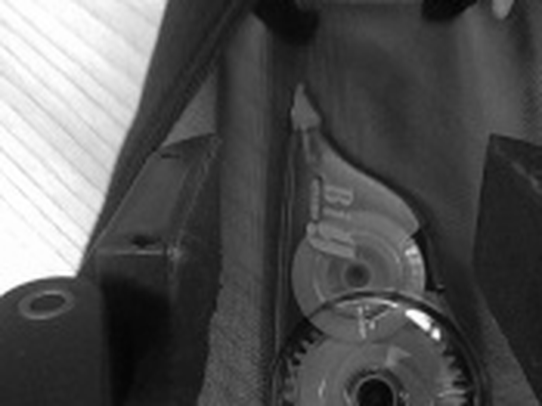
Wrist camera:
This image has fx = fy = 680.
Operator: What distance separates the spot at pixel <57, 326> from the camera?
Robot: 2.6 inches
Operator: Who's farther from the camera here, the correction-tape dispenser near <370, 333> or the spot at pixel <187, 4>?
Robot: the correction-tape dispenser near <370, 333>
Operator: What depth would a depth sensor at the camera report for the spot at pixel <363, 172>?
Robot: 6.9 inches
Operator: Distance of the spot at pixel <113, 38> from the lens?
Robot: 7.6 inches
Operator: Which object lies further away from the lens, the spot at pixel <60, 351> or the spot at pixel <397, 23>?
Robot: the spot at pixel <397, 23>
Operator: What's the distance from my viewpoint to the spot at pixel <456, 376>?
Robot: 6.0 inches
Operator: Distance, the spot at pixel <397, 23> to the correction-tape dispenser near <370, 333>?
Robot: 3.4 inches
